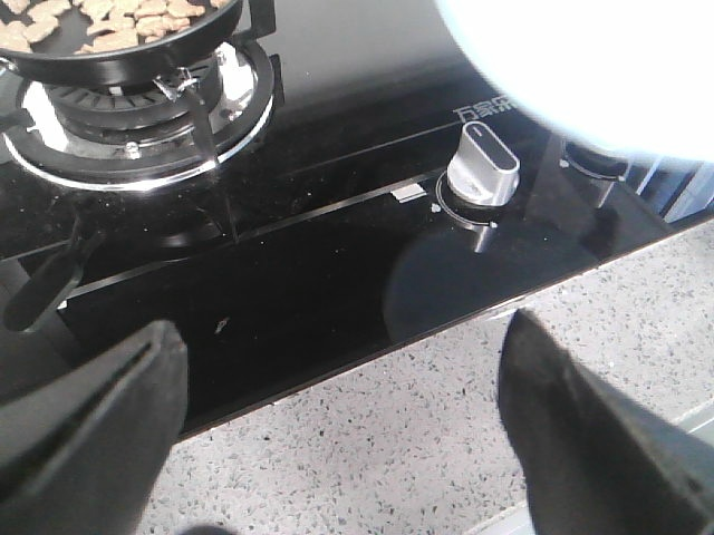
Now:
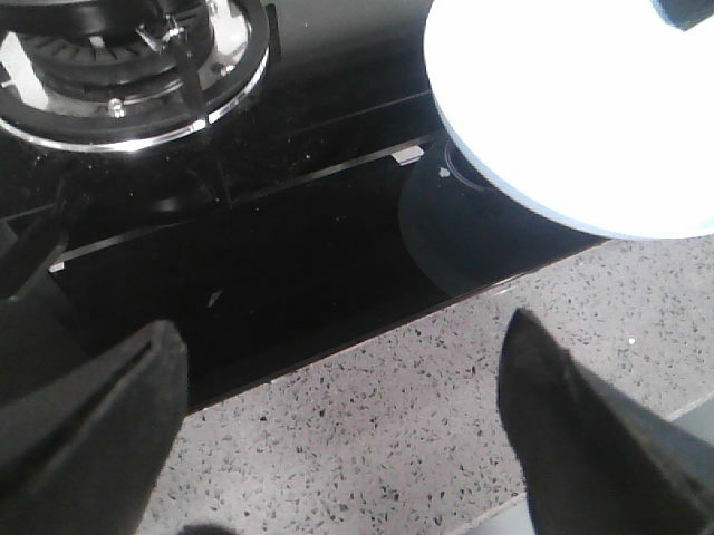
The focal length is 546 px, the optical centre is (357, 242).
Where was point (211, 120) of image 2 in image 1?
[220, 161]
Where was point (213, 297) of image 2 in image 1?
[221, 324]
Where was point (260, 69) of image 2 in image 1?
[265, 114]
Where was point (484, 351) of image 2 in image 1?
[474, 374]
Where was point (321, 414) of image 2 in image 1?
[321, 433]
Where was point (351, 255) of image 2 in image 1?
[349, 285]
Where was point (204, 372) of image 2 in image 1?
[212, 395]
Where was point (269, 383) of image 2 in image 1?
[272, 405]
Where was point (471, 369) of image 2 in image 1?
[461, 391]
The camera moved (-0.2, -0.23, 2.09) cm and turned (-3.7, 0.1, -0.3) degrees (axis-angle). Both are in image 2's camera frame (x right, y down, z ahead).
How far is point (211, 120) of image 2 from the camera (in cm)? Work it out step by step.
In image 1: (220, 161)
Lens distortion: small
Without the rotation = (220, 161) rotated by (3.7, -0.1, 0.3) degrees = (218, 124)
Shift in x = 218 - 211 = 7 px, too small to triangulate
Depth ≈ 32.0 cm
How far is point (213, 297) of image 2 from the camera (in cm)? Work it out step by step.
In image 1: (221, 324)
Lens distortion: small
Without the rotation = (221, 324) rotated by (3.7, -0.1, 0.3) degrees = (221, 288)
Shift in y = 288 - 297 = -9 px, too small to triangulate
Depth ≈ 25.9 cm
